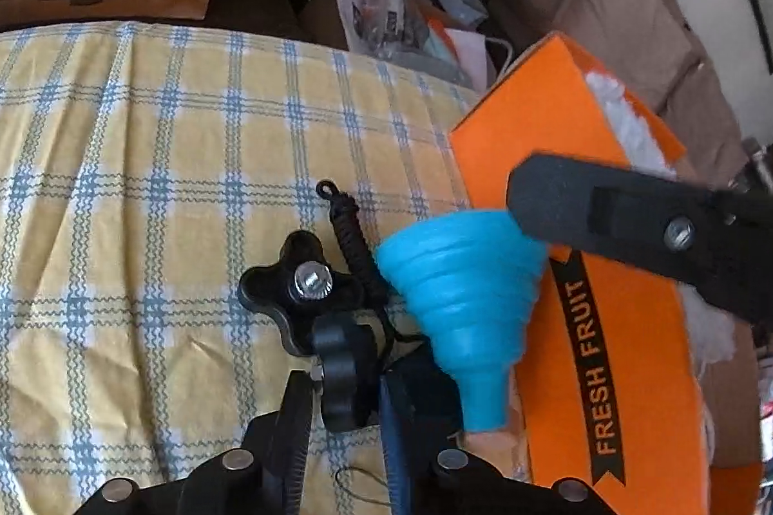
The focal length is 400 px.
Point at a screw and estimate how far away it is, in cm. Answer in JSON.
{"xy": [308, 282], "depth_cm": 13.0}
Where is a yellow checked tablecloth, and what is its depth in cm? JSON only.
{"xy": [57, 230], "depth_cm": 11.1}
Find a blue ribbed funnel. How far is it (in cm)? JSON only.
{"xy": [460, 288], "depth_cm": 12.6}
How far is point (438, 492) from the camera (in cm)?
7.3
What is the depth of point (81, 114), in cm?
12.5
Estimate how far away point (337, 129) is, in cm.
17.9
